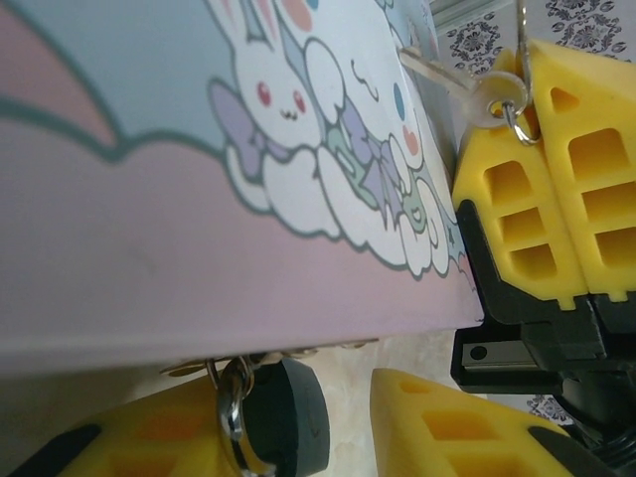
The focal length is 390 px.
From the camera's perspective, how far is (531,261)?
0.105m

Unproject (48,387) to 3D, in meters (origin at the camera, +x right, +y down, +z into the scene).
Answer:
(-0.055, 0.031, 0.081)

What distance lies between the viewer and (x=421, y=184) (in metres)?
0.085

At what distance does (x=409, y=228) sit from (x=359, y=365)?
14.6cm

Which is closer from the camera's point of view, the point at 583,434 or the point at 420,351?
the point at 583,434

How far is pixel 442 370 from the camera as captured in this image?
33.5 cm

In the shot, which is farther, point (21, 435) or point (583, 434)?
point (583, 434)

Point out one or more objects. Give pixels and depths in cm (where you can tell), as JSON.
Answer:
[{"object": "key", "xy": [447, 79], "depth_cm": 9.0}, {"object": "padlock", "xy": [283, 421]}, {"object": "silvery shackle", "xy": [231, 417], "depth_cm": 6.7}, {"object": "light-blue cartoon tin", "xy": [150, 200]}]

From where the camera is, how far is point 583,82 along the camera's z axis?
0.082 metres

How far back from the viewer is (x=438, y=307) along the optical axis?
8.2cm

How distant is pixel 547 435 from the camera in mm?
61

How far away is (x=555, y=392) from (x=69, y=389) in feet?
0.455

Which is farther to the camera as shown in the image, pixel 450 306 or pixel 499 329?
pixel 499 329

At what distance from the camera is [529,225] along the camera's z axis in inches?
3.96

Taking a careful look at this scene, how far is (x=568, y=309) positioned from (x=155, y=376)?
110 mm

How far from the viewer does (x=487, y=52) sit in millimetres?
587

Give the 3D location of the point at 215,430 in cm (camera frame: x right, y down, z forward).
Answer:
(-1.6, 3.0, 6.3)

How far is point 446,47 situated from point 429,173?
63.1 cm
